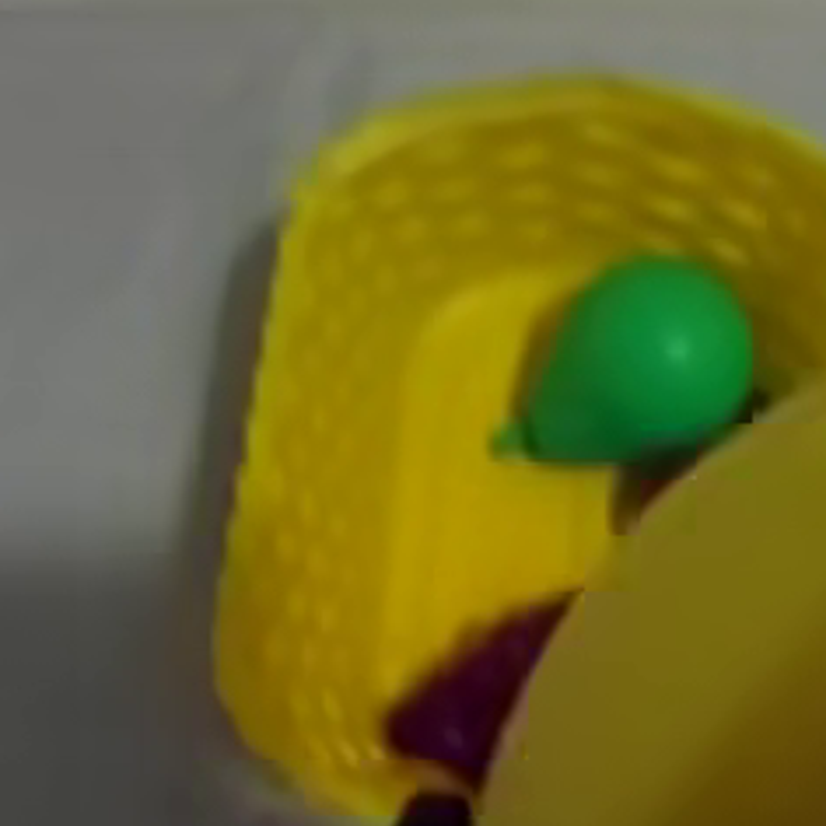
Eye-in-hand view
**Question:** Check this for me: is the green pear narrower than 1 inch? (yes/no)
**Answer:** No

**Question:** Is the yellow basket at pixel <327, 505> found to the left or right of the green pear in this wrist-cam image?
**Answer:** left

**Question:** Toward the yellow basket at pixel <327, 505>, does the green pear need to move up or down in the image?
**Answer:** down

